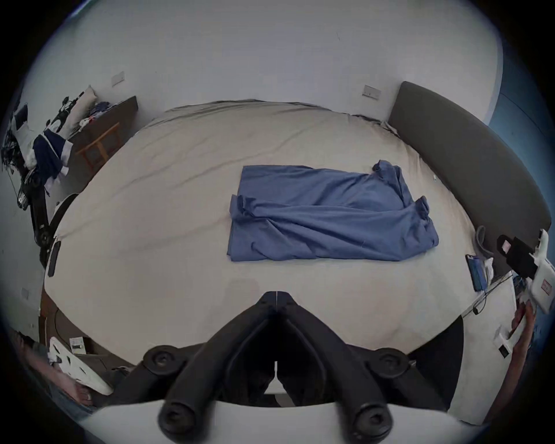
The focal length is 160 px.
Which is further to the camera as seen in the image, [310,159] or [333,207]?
[310,159]

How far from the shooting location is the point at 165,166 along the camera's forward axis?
47.0cm

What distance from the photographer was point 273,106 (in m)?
0.97

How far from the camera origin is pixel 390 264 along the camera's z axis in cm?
31.4

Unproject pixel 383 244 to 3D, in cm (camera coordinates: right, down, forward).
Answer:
(25.6, 5.3, 34.4)

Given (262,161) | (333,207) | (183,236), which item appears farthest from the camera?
(262,161)

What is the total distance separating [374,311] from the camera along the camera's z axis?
250 millimetres

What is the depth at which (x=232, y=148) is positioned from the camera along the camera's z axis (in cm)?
55.1

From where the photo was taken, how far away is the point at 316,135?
68.4 centimetres

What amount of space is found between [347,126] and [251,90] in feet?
2.50

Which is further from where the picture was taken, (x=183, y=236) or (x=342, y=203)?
(x=342, y=203)

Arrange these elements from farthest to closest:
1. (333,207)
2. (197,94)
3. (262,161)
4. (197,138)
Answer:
(197,94) > (197,138) > (262,161) > (333,207)

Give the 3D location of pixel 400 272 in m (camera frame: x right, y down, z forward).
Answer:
(0.285, 0.115, 0.302)

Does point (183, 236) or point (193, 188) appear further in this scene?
point (193, 188)

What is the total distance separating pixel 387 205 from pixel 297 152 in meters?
0.36

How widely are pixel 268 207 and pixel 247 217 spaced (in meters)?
0.06

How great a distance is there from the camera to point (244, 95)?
1.00m

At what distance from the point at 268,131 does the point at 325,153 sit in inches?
11.08

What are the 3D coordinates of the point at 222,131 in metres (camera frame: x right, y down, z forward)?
(-0.252, -0.414, 0.648)

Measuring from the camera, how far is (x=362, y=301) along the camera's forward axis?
26.3 centimetres

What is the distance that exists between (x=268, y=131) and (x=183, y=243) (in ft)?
1.96

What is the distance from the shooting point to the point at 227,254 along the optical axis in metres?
0.30

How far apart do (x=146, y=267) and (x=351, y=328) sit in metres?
0.41
